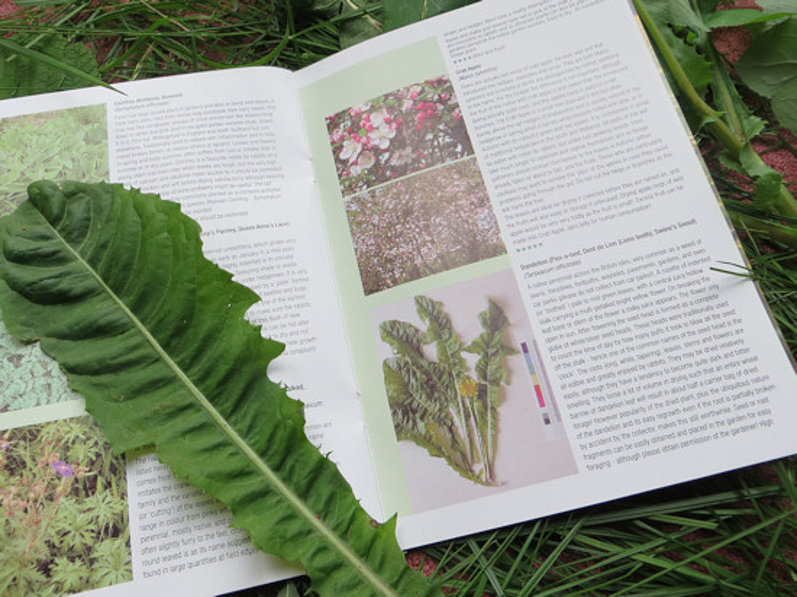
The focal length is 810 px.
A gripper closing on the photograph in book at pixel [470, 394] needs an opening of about 0.06 meters.
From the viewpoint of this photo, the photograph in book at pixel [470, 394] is 0.30 meters away.
